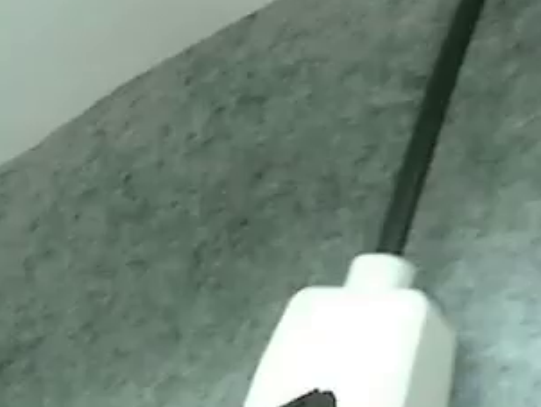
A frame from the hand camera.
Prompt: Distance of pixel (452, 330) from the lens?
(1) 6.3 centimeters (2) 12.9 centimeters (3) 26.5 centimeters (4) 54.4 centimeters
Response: 2

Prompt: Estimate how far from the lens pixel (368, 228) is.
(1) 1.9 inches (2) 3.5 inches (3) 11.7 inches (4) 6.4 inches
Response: 4

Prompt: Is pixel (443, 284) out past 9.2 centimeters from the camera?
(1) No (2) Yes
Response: 2

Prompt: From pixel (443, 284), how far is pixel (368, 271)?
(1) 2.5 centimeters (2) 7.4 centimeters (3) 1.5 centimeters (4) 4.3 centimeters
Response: 3

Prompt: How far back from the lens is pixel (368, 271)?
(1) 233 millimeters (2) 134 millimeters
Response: 2

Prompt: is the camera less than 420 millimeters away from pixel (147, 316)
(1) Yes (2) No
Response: 1

